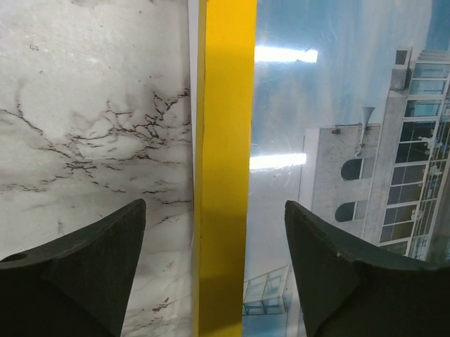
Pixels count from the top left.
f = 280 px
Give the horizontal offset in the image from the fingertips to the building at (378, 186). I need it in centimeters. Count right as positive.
+12.6
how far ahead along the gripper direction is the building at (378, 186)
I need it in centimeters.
4.9
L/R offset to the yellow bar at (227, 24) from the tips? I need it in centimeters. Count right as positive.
+0.7
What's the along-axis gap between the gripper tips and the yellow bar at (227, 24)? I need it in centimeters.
4.2
